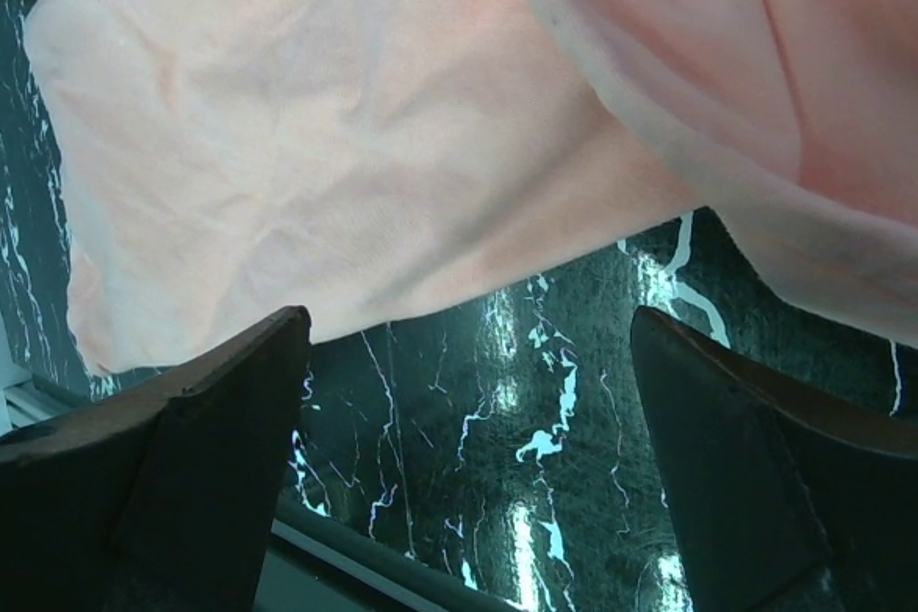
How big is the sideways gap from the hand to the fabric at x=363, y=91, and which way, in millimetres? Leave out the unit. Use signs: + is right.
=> -37
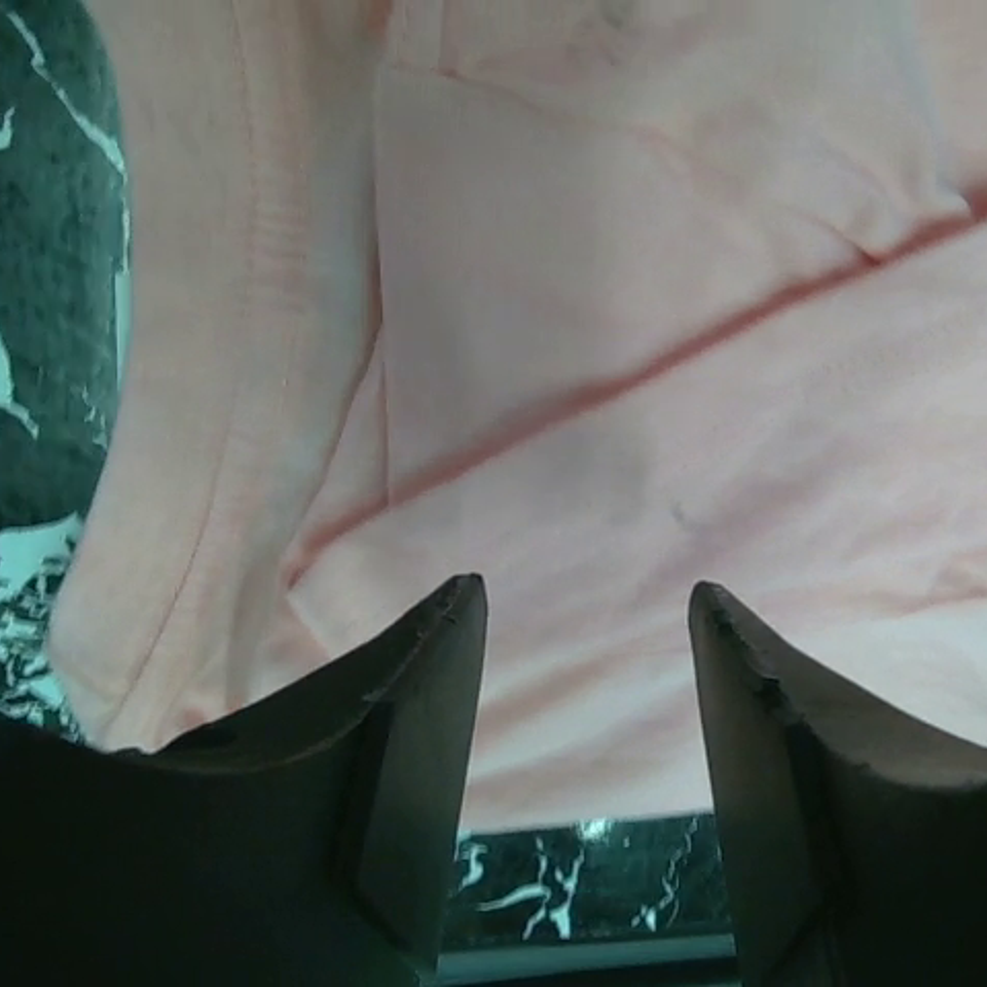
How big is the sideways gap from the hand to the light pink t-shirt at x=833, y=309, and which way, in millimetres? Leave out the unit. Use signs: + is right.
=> 52
